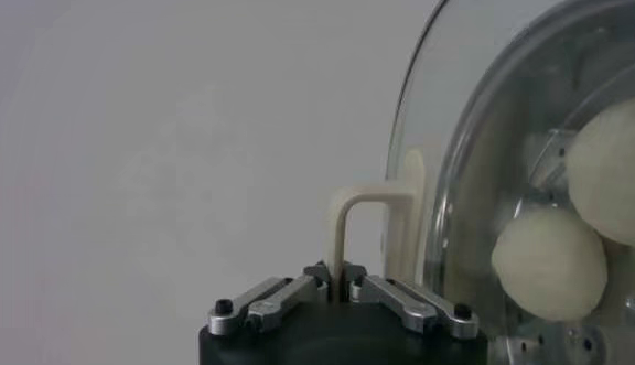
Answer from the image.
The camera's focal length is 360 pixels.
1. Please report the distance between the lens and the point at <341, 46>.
0.452 m
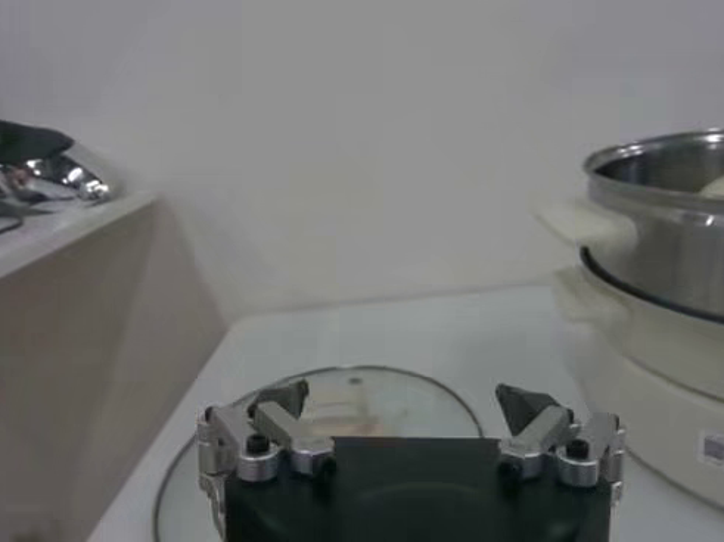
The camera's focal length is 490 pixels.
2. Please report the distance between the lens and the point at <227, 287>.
0.744 m
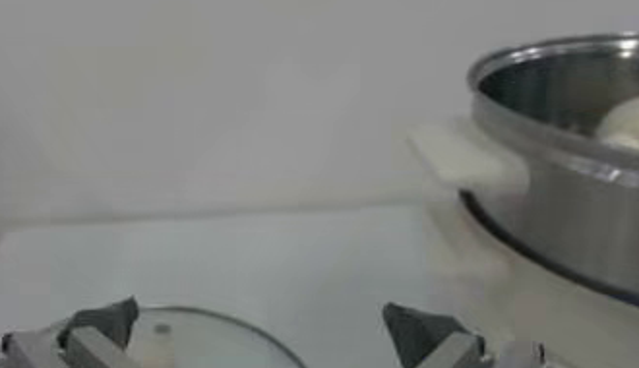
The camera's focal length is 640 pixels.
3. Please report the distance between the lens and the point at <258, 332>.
0.523 m
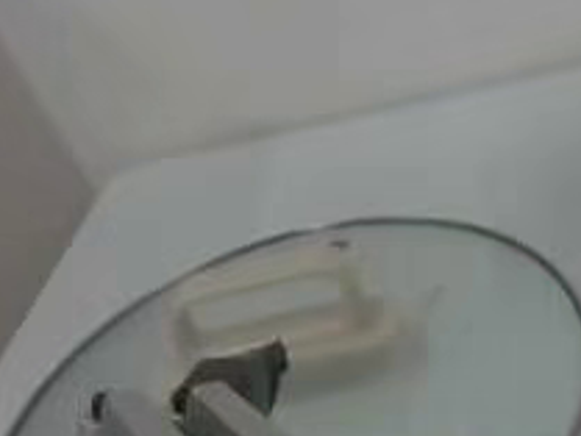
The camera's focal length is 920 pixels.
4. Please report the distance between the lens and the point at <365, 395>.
0.427 m
